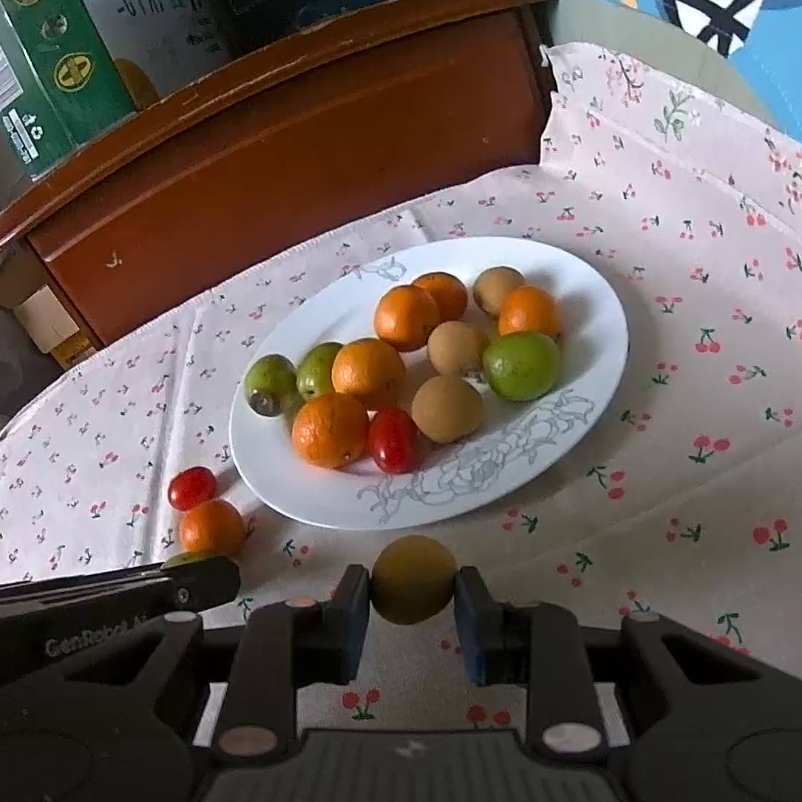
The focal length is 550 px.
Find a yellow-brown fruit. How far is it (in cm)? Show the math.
Pixel: (415, 578)
Edges: (403, 625), (421, 536)
Size in the image = √((421 − 403)² + (625 − 536)²) = 91 px
True size ≈ 2.3 cm
Distance = focal length × true size ÷ size in the image = 550 × 2.3 ÷ 91 = 13.9 cm
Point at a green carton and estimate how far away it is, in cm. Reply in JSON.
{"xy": [40, 64], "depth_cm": 25.2}
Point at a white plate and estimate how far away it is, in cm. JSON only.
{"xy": [602, 323], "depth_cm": 23.8}
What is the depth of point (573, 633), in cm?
8.5
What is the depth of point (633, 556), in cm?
17.5
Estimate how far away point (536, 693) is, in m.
0.07
